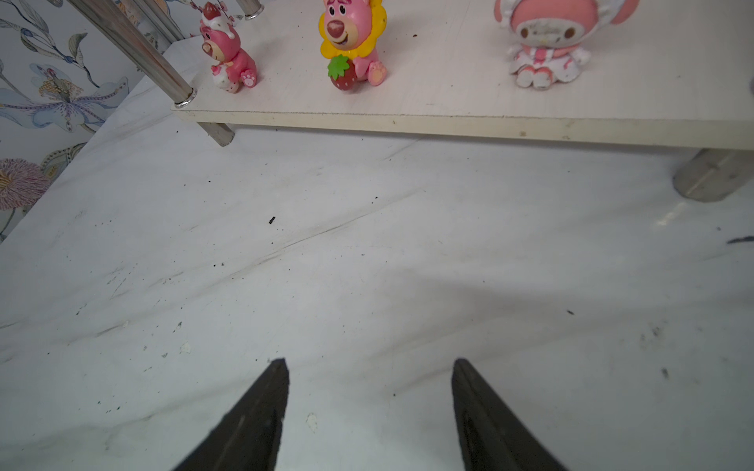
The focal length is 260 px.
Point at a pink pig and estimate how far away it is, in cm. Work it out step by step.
Position in the image: (234, 71)
Edges: (206, 53), (240, 41)
Apparent span = √((240 − 206)² + (53 − 41)²) = 36 px
Real span ≈ 3.3 cm
Distance = focal length × real span / apparent span = 260 × 3.3 / 36 = 23.8 cm
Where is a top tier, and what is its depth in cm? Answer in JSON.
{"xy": [661, 89], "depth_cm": 13.1}
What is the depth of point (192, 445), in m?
0.19
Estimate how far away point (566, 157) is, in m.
0.20
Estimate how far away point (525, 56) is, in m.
0.15
